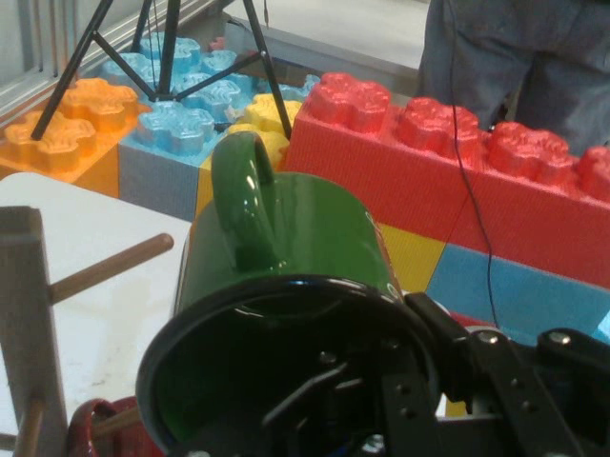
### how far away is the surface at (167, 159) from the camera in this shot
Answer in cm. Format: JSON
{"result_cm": 101.0}

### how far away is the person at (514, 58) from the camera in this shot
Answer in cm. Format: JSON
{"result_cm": 117.3}

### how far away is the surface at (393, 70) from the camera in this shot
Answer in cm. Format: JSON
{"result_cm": 136.5}

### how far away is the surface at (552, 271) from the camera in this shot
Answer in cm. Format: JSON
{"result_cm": 97.9}

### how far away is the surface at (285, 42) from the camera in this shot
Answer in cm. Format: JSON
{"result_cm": 137.3}

